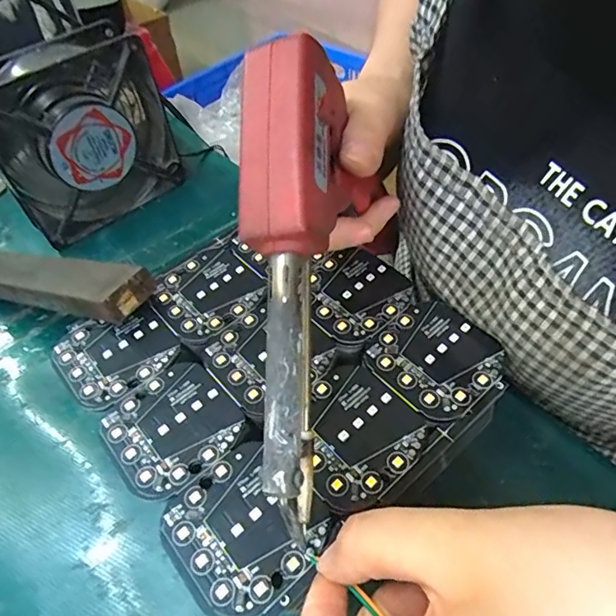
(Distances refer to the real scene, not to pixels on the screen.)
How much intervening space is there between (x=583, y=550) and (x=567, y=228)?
4.88 inches

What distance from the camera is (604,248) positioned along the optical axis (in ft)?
0.600

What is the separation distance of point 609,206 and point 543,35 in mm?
72

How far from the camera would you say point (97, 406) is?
218 mm

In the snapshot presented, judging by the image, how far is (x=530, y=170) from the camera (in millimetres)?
208

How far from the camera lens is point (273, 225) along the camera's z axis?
167mm

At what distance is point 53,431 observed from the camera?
0.270 meters

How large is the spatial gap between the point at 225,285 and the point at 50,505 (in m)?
0.143

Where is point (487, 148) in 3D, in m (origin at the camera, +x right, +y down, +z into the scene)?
(0.081, -0.072, 0.217)

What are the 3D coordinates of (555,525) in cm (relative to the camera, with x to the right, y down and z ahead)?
(6.8, 6.0, 13.3)

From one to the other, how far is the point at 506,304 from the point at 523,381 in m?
0.043

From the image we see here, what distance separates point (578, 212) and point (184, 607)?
23.7 cm

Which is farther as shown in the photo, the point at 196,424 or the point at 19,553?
the point at 19,553

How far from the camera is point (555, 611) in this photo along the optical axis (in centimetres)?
11.5

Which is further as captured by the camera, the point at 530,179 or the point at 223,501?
the point at 530,179

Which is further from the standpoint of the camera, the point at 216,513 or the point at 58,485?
the point at 58,485

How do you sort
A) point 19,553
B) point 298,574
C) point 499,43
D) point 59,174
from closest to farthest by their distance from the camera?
point 298,574
point 499,43
point 19,553
point 59,174

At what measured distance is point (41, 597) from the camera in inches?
8.65

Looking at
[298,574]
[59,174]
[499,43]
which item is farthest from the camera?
[59,174]

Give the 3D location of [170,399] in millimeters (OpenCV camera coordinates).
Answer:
(-62, 41, 218)

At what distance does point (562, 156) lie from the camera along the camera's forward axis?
0.648ft

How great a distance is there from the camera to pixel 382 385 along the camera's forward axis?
0.703 ft

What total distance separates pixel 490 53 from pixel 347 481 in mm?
186
